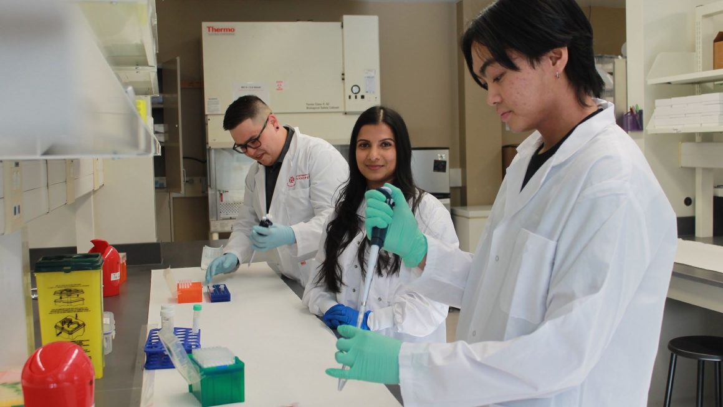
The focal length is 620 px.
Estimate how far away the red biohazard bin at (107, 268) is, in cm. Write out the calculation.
Endpoints: (97, 239), (116, 295)
True size: about 22.3 cm
Apparent size = sqrt((116 - 97)^2 + (295 - 239)^2) = 59 px
Distance from the camera = focal length * true size / apparent size = 620 * 22.3 / 59 = 234.3 cm
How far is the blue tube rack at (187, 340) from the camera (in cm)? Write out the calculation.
Endpoints: (143, 347), (200, 347)
True size: about 13.4 cm
Apparent size = 200 - 143 = 57 px
Distance from the camera = focal length * true size / apparent size = 620 * 13.4 / 57 = 145.8 cm
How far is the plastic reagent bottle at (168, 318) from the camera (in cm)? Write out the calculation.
Endpoints: (167, 303), (167, 331)
True size: about 7.1 cm
Apparent size = 331 - 303 = 28 px
Distance from the camera = focal length * true size / apparent size = 620 * 7.1 / 28 = 157.2 cm
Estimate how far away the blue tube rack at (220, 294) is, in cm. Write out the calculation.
Endpoints: (207, 293), (230, 293)
True size: about 8.1 cm
Apparent size = 230 - 207 = 23 px
Distance from the camera = focal length * true size / apparent size = 620 * 8.1 / 23 = 218.3 cm
